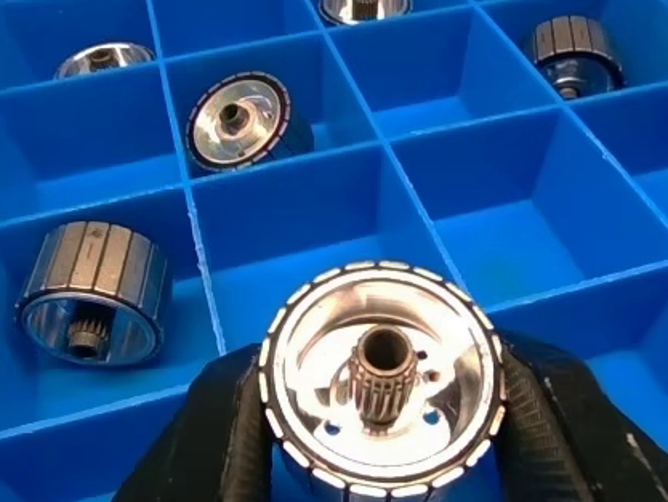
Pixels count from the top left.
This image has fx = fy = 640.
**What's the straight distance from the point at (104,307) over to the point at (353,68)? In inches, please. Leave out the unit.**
4.4

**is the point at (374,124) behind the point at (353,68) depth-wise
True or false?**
false

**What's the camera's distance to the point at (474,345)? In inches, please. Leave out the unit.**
3.8

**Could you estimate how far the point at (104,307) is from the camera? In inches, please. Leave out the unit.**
5.6

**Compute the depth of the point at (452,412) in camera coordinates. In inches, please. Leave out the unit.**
3.7

